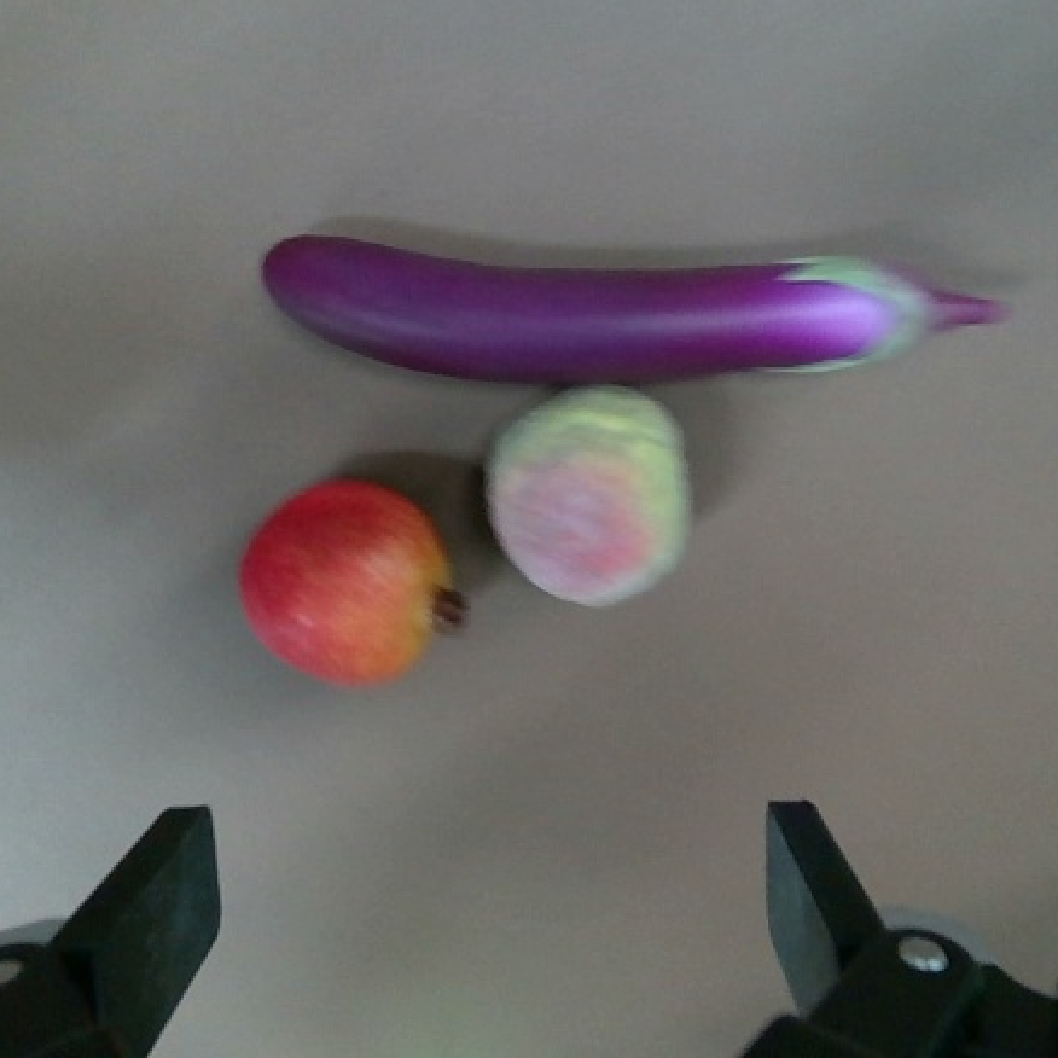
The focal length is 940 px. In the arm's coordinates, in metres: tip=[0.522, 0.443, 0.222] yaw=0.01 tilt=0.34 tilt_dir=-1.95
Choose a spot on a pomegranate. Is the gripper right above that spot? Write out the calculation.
Pomegranate: at (346, 585)
Where the gripper would land: (579, 460)
Gap right in the image ≈ -0.084 m
Gap up in the image ≈ -0.050 m
Image right, in the arm's axes = (cos(yaw), sin(yaw)) = (cos(0.01), sin(0.01)) = (1.000, 0.010)
Image up, in the arm's axes = (-sin(yaw), cos(yaw)) = (-0.010, 1.000)
Move = gap right × image right + gap up × image up = -0.084 × (1.000, 0.010) + (-0.050) × (-0.010, 1.000) = (-0.084, -0.051) m
New position = tip + move = (0.522, 0.443) + (-0.084, -0.051) = (0.438, 0.392) m
Distance to move = √((-0.084)² + (-0.051)²) = 0.098 m
Lined up (within 0.02 m)? 0.098 ≥ 0.02, so no
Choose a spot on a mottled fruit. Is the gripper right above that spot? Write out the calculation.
Mottled fruit: at (590, 496)
Where the gripper would land: (579, 460)
Gap right in the image ≈ 0.004 m
Gap up in the image ≈ -0.011 m
Image right, in the arm's axes = (cos(yaw), sin(yaw)) = (cos(0.01), sin(0.01)) = (1.000, 0.010)
Image up, in the arm's axes = (-sin(yaw), cos(yaw)) = (-0.010, 1.000)
Move = gap right × image right + gap up × image up = 0.004 × (1.000, 0.010) + (-0.011) × (-0.010, 1.000) = (0.004, -0.011) m
New position = tip + move = (0.522, 0.443) + (0.004, -0.011) = (0.526, 0.432) m
Distance to move = √(0.004² + (-0.011)²) = 0.012 m
Lined up (within 0.02 m)? 0.012 < 0.02, so yes
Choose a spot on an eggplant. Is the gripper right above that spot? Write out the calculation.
Eggplant: at (595, 317)
Where the gripper would land: (579, 460)
Gap right in the image ≈ 0.003 m
Gap up in the image ≈ 0.042 m
Image right, in the arm's axes = (cos(yaw), sin(yaw)) = (cos(0.01), sin(0.01)) = (1.000, 0.010)
Image up, in the arm's axes = (-sin(yaw), cos(yaw)) = (-0.010, 1.000)
Move = gap right × image right + gap up × image up = 0.003 × (1.000, 0.010) + 0.042 × (-0.010, 1.000) = (0.003, 0.042) m
New position = tip + move = (0.522, 0.443) + (0.003, 0.042) = (0.525, 0.485) m
Distance to move = √(0.003² + 0.042²) = 0.042 m
Lined up (within 0.02 m)? 0.042 ≥ 0.02, so no
